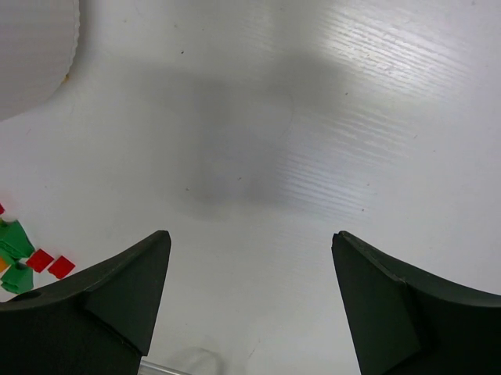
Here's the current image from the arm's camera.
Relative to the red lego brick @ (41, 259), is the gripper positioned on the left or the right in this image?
right
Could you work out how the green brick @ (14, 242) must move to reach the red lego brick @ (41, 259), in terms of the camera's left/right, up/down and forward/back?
right 1.3 cm, down 1.8 cm, forward 1.4 cm
